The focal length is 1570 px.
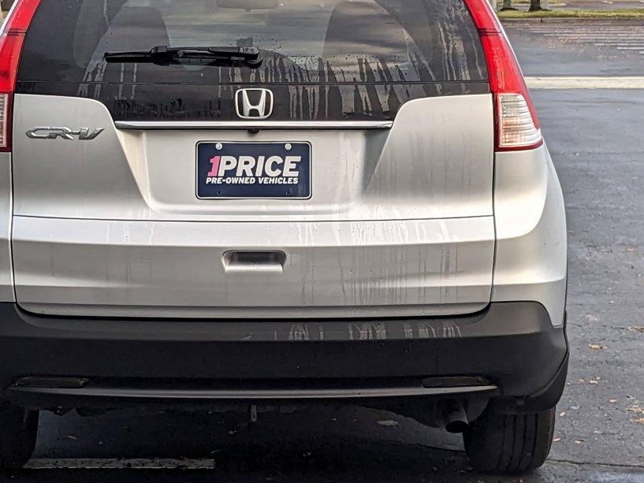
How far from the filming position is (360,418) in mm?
6069

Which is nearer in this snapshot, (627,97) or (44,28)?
(44,28)

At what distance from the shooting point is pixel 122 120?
4478mm

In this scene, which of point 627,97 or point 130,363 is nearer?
point 130,363

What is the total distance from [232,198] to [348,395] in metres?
0.66

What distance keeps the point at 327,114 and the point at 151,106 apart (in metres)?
0.51

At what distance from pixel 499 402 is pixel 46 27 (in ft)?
5.80

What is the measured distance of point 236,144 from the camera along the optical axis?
450 centimetres

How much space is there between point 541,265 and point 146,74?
1.28 m

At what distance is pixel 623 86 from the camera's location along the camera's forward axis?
23351 millimetres

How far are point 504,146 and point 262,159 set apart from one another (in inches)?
28.2

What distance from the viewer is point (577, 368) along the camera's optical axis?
6802mm

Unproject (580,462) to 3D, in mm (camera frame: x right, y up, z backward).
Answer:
(896, -768, -5504)

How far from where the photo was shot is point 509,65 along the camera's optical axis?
15.4ft

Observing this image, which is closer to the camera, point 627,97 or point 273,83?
point 273,83

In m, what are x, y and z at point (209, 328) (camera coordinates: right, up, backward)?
(-0.32, -0.25, -4.46)

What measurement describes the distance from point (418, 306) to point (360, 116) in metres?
0.57

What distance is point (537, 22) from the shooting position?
2162 inches

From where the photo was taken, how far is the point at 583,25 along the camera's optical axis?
50.5 meters

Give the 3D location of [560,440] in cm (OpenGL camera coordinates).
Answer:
(86, -72, -576)

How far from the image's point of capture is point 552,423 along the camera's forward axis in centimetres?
520
